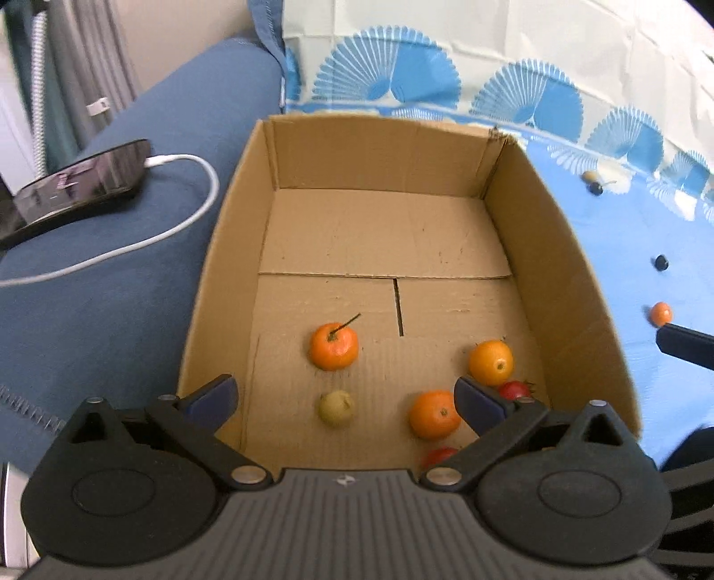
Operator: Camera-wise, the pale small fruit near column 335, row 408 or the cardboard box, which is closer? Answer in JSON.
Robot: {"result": "pale small fruit"}
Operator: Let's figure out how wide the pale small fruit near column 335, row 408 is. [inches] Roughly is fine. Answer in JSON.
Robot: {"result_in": 1}
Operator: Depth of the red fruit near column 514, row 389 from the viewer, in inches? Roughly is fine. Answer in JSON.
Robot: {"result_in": 9}
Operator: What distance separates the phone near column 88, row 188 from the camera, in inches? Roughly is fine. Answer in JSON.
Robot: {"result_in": 7}
